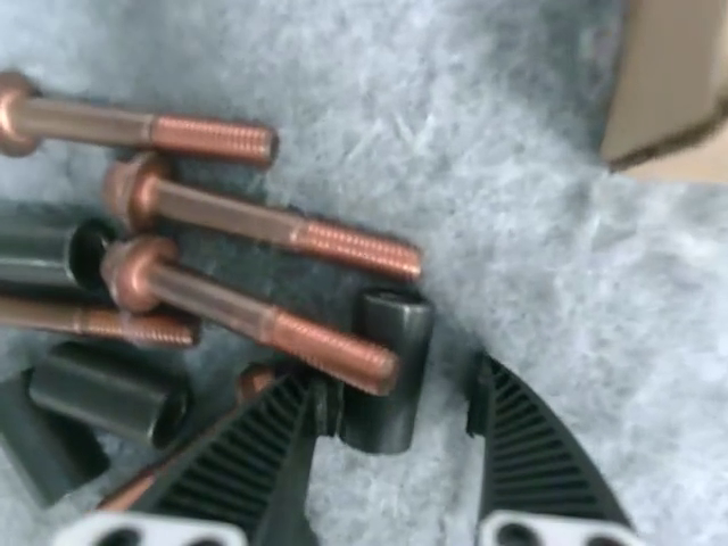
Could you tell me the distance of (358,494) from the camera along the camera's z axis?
0.461 ft

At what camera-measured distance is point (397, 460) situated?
138 mm

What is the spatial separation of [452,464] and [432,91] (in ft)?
0.312

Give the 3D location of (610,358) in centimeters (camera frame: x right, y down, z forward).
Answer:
(5.7, 2.1, 12.6)

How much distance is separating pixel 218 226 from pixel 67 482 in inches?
3.21

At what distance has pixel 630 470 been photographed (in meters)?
0.129

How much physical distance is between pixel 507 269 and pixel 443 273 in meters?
0.016

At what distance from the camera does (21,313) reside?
13.8cm

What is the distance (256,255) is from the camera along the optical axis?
0.136m

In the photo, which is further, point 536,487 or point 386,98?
point 386,98

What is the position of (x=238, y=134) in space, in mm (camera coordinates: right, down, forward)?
(-34, -33, 124)

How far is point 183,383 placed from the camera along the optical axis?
14.0cm

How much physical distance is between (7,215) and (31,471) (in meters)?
0.071

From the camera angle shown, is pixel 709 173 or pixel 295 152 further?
pixel 295 152

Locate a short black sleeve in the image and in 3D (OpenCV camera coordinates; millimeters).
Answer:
(391, 418), at (3, 35, 125)

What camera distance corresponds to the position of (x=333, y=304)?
13.5cm

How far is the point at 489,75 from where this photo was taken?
120 mm

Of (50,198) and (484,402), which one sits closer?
(484,402)
